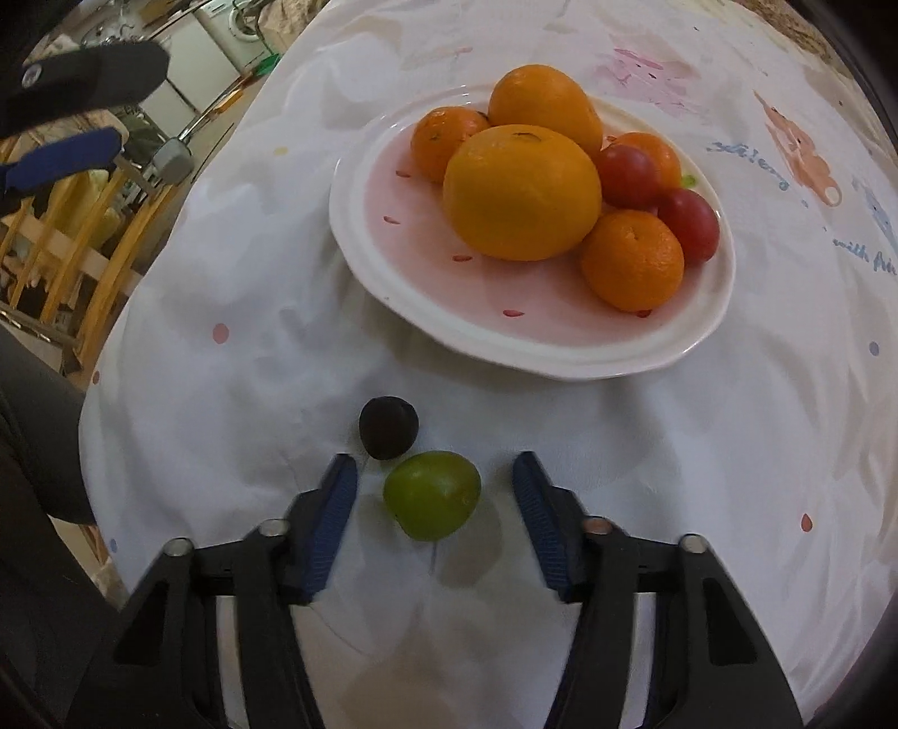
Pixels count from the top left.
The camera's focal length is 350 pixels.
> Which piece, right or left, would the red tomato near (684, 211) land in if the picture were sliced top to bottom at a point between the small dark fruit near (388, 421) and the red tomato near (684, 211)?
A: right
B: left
A
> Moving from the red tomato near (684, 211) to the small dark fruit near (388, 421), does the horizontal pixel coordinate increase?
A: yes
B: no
B
